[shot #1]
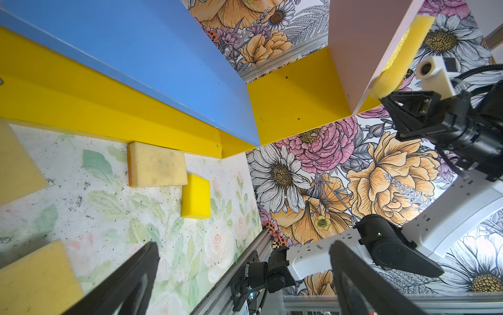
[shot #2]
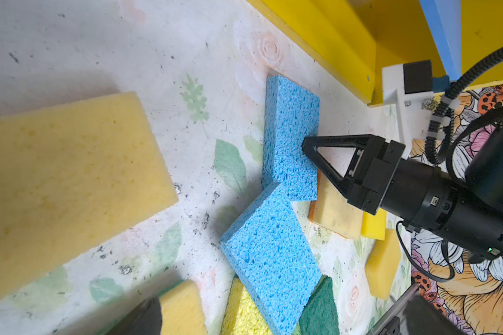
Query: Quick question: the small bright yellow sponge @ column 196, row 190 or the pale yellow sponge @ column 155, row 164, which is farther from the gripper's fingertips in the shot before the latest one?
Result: The small bright yellow sponge
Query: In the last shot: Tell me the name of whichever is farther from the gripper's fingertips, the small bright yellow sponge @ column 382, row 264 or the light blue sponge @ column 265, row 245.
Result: The small bright yellow sponge
